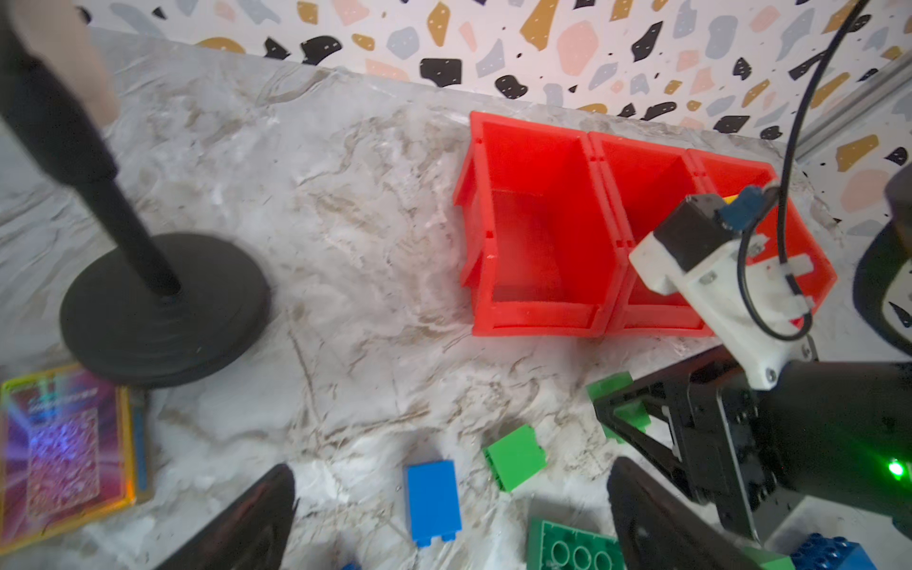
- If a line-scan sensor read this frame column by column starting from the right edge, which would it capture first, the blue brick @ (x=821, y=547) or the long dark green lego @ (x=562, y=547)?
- The blue brick
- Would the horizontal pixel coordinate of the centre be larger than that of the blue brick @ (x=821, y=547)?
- No
